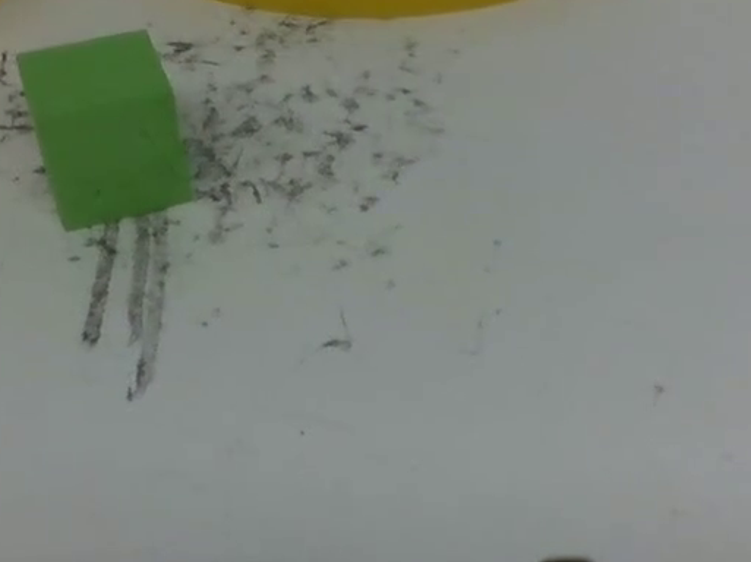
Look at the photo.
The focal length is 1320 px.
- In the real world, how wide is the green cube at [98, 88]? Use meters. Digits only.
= 0.035
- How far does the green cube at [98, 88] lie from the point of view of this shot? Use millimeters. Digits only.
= 334
